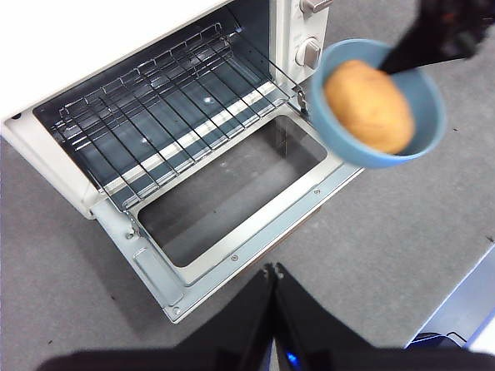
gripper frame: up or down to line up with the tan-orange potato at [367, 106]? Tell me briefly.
It's up in the gripper's frame.
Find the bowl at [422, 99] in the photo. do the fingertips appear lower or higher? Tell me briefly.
In the photo, the fingertips appear lower than the bowl at [422, 99].
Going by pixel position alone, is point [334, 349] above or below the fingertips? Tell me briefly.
In the image, point [334, 349] is below the fingertips.
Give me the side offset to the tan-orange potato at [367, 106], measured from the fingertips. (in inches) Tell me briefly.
I'd say 3.1 inches right.
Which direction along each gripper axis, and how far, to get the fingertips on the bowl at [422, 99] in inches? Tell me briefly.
Estimate: 5.5 inches right, 1.4 inches up and 10.3 inches forward.
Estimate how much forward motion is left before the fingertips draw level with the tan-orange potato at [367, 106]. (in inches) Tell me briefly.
About 8.6 inches.
